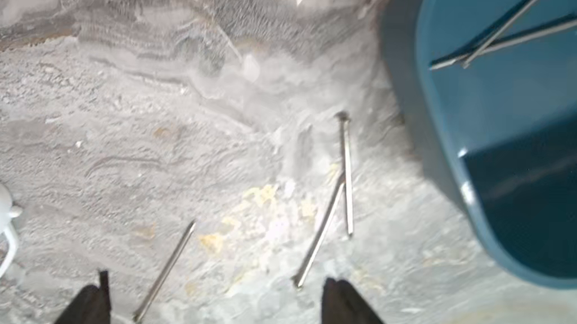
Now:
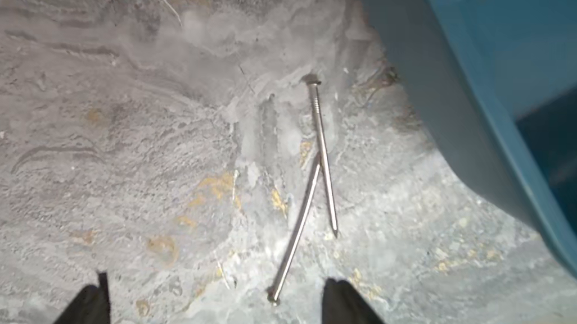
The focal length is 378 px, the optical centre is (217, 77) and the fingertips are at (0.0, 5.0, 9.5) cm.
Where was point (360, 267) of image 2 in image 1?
[366, 262]
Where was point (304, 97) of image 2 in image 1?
[336, 129]
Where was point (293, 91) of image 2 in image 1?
[328, 124]
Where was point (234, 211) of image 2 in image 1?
[272, 216]
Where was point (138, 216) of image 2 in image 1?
[192, 216]
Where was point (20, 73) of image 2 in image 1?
[99, 93]
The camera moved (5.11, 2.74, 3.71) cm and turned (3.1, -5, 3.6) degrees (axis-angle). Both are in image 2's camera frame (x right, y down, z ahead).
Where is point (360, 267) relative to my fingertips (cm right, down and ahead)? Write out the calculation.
Match in image 1: (366, 262)
Lens distortion: small
Corrected for the turn = (366, 262) rotated by (-3.1, 5, -3.6) degrees = (424, 285)
Disparity in x = 424 - 360 = 64 px
Pixels from centre = 424 - 217 = 207 px
Depth = (focal length * move right - pixels from centre * move ahead) / disparity = (378 * 5.11 - 207 * 3.71) / 64 = (1931.58 - 767.97) / 64 = 1163.61 / 64 = 18.2 cm
Right of the camera ~ 6.8 cm
Down from the camera ~ 8.5 cm
Offset = (right, down, depth) - fingertips = (6.8, 8.5, 18.2) - (0.0, 5.0, 9.5) = (6.8, 3.5, 8.7) cm
If I closed now, would that point be between the fingertips? no
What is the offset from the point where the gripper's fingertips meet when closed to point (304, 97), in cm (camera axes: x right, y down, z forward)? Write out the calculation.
Match in image 1: (336, 129)
Lens distortion: small
Corrected for the turn = (336, 129) rotated by (-3.1, 5, -3.6) degrees = (378, 143)
Disparity in x = 378 - 304 = 74 px
Pixels from centre = 378 - 217 = 161 px
Depth = (focal length * move right - pixels from centre * move ahead) / disparity = (378 * 5.11 - 161 * 3.71) / 74 = (1931.58 - 597.31) / 74 = 1334.27 / 74 = 18.0 cm
Right of the camera = (x - centre x) * depth / focal length = (304 - 217) * 18.0 / 378 = 4.1 cm
Down from the camera = (y - centre y) * depth / focal length = (97 - 77) * 18.0 / 378 = 1.0 cm
Offset = (right, down, depth) - fingertips = (4.1, 1.0, 18.0) - (0.0, 5.0, 9.5) = (4.1, -4.0, 8.5) cm
If I closed now, would that point be between the fingertips? no
